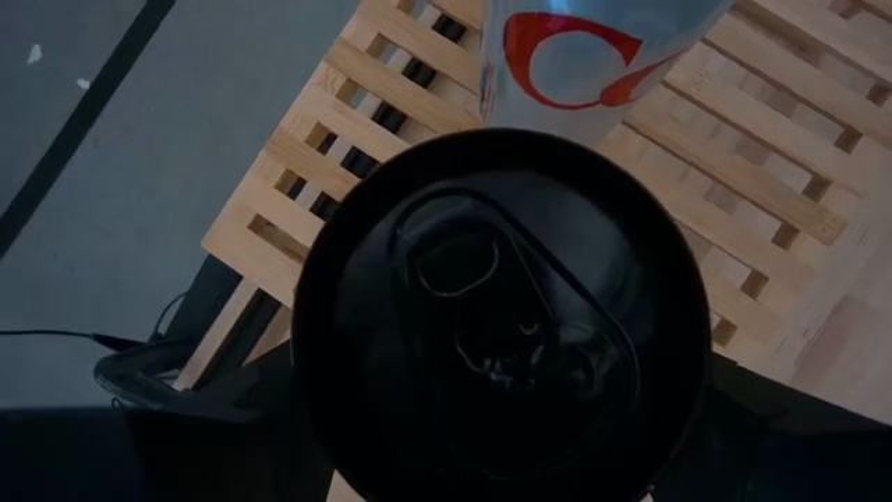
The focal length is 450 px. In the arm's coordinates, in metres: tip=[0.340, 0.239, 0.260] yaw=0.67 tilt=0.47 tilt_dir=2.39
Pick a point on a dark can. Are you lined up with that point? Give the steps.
Dark can: at (501, 310)
Going straight down, the gripper lands at: (490, 333)
Gap right in the image ≈ 0.001 m
Gap up in the image ≈ 0.006 m
Image right, in the arm's axes = (cos(yaw), sin(yaw)) = (cos(0.67), sin(0.67)) = (0.784, 0.621)
Image up, in the arm's axes = (-sin(yaw), cos(yaw)) = (-0.621, 0.784)
Move = gap right × image right + gap up × image up = 0.001 × (0.784, 0.621) + 0.006 × (-0.621, 0.784) = (-0.003, 0.005) m
Goal = tip + move = (0.340, 0.239) + (-0.003, 0.005) = (0.337, 0.244) m
Length of the move = √((-0.003)² + 0.005²) = 0.006 m
Lined up (within 0.02 m)? 0.006 < 0.02, so yes
